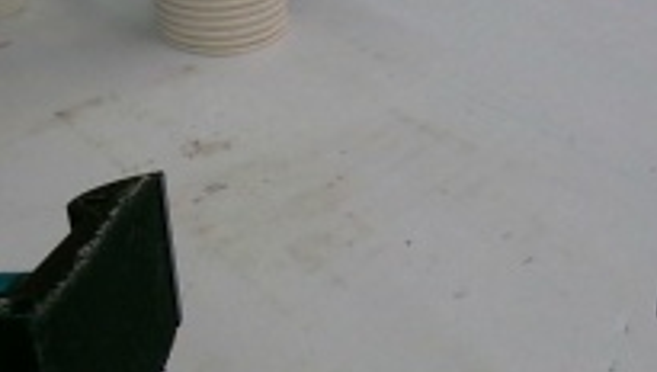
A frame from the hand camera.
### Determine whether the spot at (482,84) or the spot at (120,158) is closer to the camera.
the spot at (120,158)

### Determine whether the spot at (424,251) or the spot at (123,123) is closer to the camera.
the spot at (424,251)

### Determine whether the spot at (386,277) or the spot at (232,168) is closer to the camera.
the spot at (386,277)

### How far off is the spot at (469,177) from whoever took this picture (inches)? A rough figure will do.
11 inches

